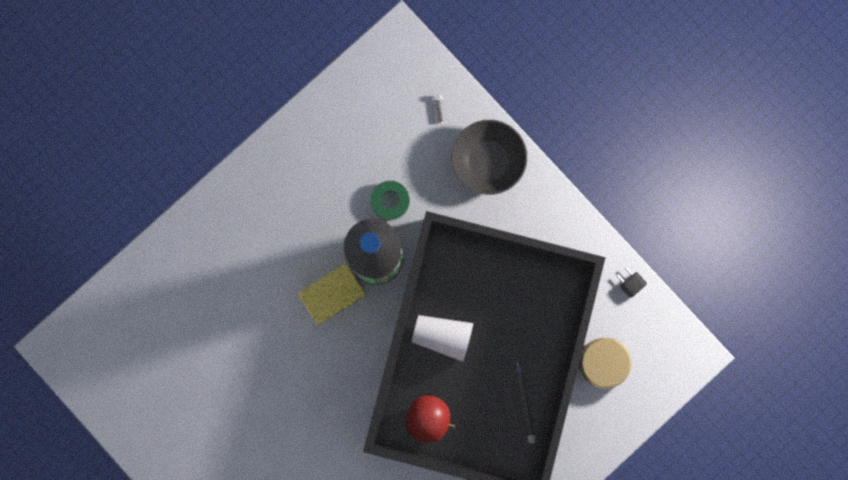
**The sponge @ (332,294) — depth?
(A) 2.4 m (B) 0.5 m (C) 0.3 m (D) 1.1 m**
(A)

**What's the distance from my viewpoint to the charger @ (632,284)?
(A) 2.4 m (B) 3.6 m**
(A)

**depth from camera for the surface at (434,247)
(A) 11.1 m (B) 1.2 m (C) 5.2 m (D) 2.5 m**
(D)

**Which is nearer in depth, the cup @ (443,336) or the surface at (655,88)?
(A) the cup @ (443,336) (B) the surface at (655,88)**
(A)

**What's the camera's distance to the bottle @ (374,251)?
(A) 4.1 m (B) 2.1 m**
(B)

